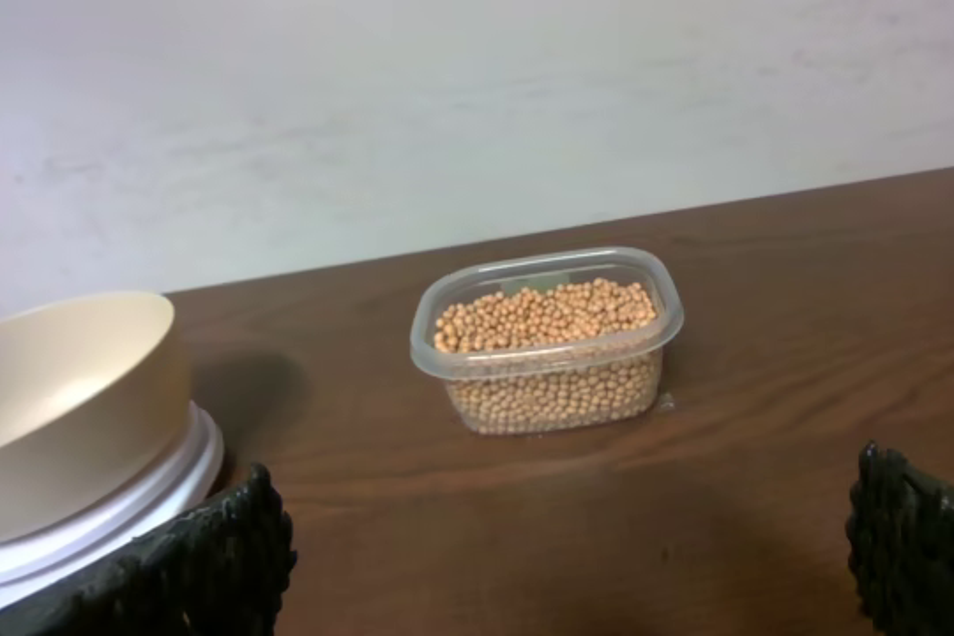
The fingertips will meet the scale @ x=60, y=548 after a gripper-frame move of 25 centimetres to the left, 15 centimetres down and 14 centimetres forward.
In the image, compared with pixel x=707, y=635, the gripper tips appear higher.
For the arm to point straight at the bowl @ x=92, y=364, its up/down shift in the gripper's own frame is 11 centimetres down.
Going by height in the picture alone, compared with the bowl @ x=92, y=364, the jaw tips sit lower.
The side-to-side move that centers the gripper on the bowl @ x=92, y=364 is 31 centimetres to the left.
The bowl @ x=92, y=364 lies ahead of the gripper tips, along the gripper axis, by 25 centimetres.
